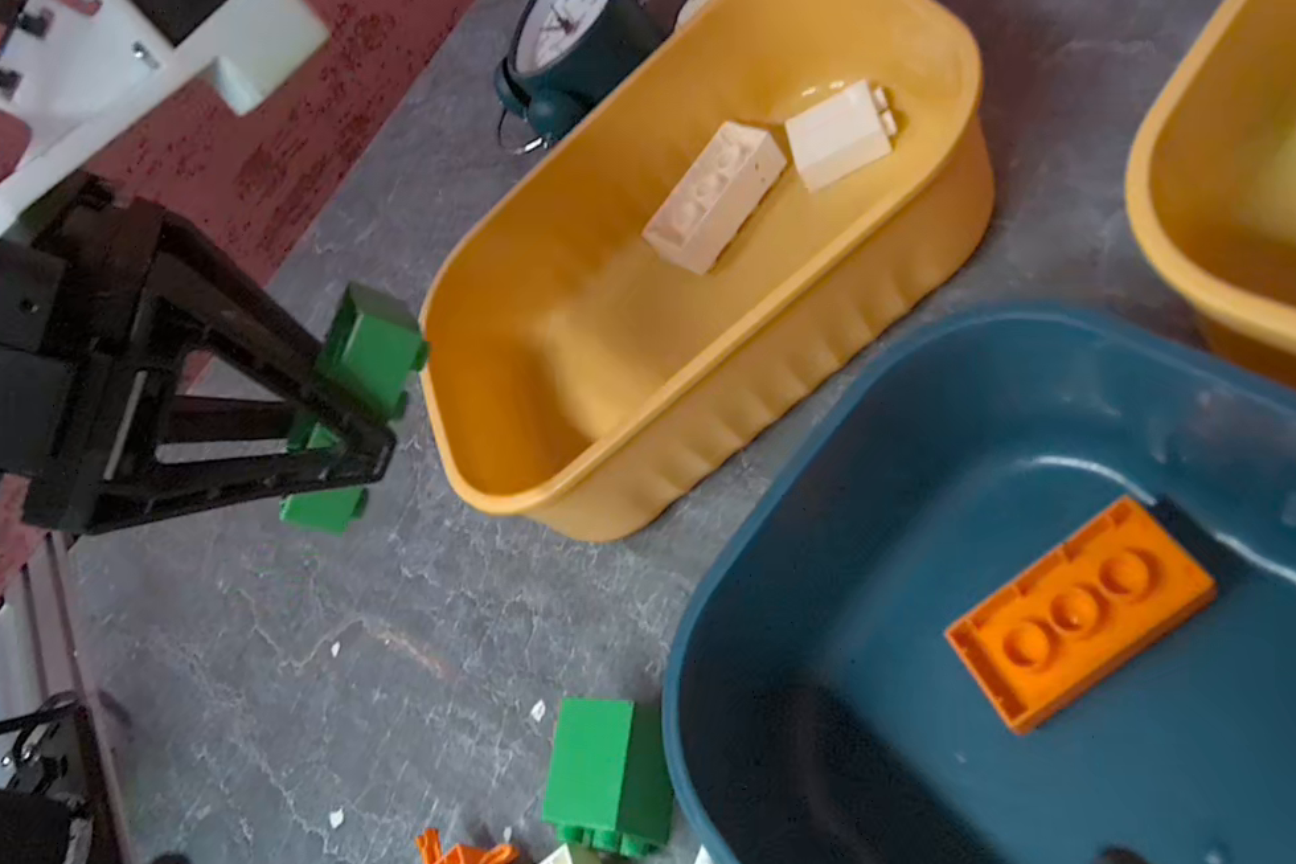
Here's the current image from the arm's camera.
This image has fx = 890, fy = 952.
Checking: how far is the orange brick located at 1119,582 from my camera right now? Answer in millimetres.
Roughly 249 mm

